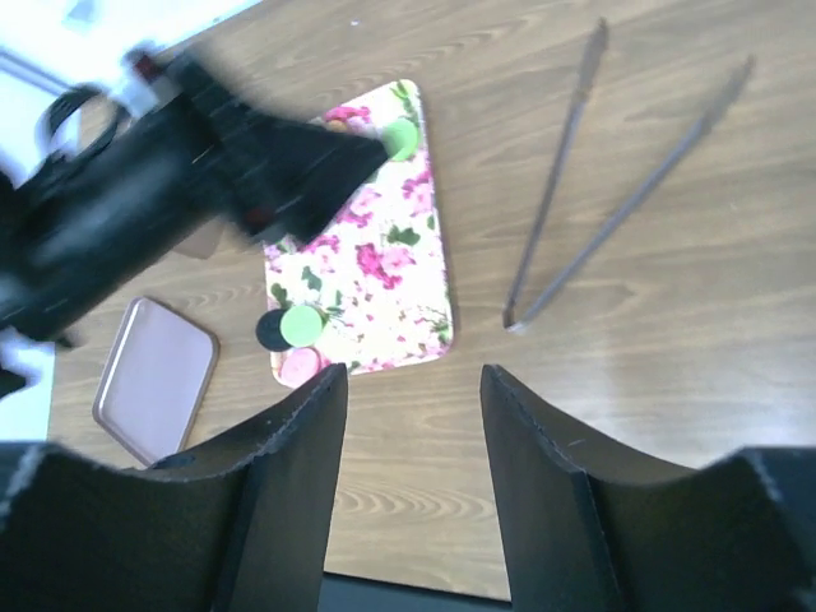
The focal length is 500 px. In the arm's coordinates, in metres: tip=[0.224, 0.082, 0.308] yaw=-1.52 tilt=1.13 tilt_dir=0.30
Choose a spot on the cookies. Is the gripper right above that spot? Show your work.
Cookies: at (302, 324)
Going straight down, the gripper lands at: (580, 388)
Offset right in the image ~ -0.275 m
Offset up in the image ~ 0.071 m
Image right, in the arm's axes = (cos(yaw), sin(yaw)) = (cos(-1.52), sin(-1.52)) = (0.051, -0.999)
Image up, in the arm's axes = (-sin(yaw), cos(yaw)) = (0.999, 0.051)
Move = offset right * image right + offset up * image up = -0.275 * (0.051, -0.999) + 0.071 * (0.999, 0.051) = (0.057, 0.278) m
Target = tip + move = (0.224, 0.082) + (0.057, 0.278) = (0.281, 0.360) m
Distance to move = sqrt(0.057**2 + 0.278**2) = 0.284 m
Lined up (within 0.02 m)? 0.284 >= 0.02, so no
